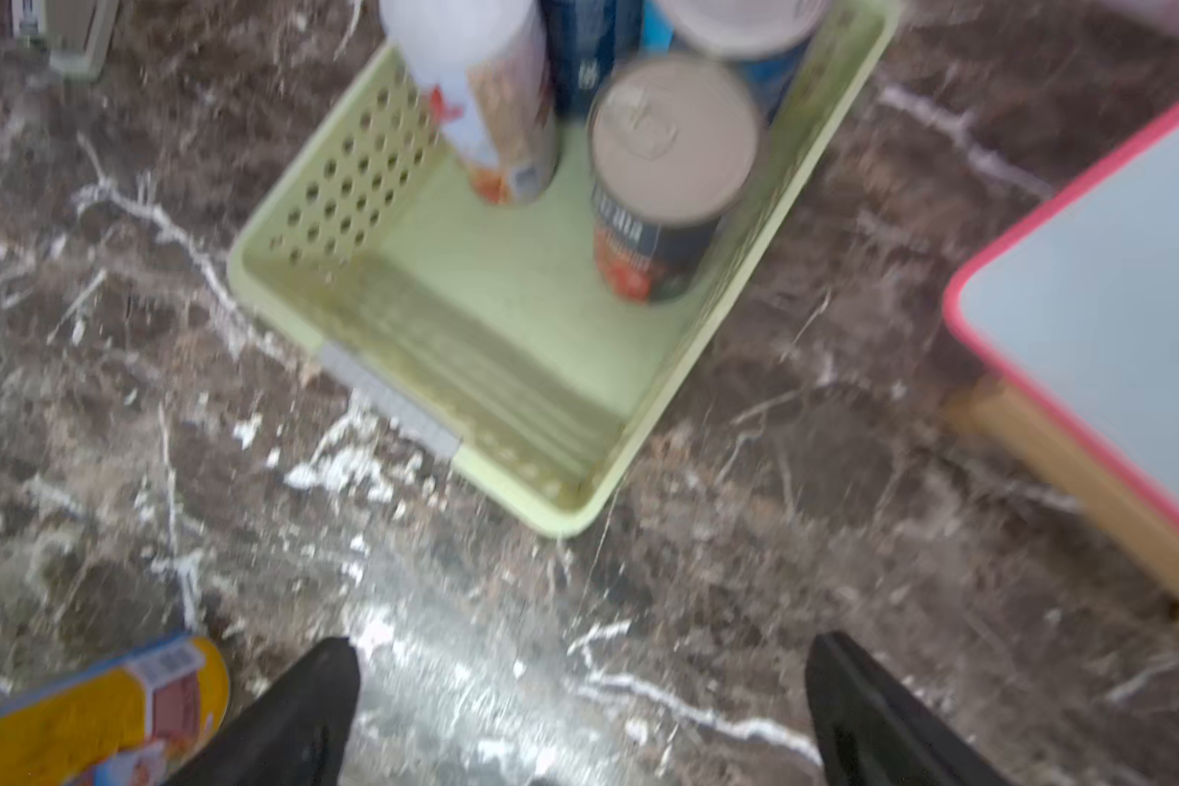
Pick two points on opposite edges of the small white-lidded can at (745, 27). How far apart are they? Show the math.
Real size ≈ 7.4 cm
Endpoints: (644, 22), (815, 31)
Apparent size = √((815 - 644)² + (31 - 22)²) = 171 px
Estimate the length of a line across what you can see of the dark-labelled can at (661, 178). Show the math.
Real size ≈ 6.6 cm
Endpoints: (595, 182), (751, 173)
Apparent size = √((751 - 595)² + (182 - 173)²) = 156 px
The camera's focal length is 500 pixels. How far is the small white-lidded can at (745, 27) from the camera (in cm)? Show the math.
Depth = focal length × real size / apparent size = 500 × 7.4 / 171 = 21.6 cm
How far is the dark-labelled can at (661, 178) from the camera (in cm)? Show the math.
Depth = focal length × real size / apparent size = 500 × 6.6 / 156 = 21.2 cm
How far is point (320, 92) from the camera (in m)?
0.346
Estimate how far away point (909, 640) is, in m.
0.277
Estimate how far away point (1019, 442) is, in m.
0.242
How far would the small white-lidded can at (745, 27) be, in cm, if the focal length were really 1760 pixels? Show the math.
Depth = focal length × real size / apparent size = 1760 × 7.4 / 171 = 76.2 cm
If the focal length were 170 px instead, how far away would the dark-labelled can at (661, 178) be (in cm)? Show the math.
Depth = focal length × real size / apparent size = 170 × 6.6 / 156 = 7.2 cm
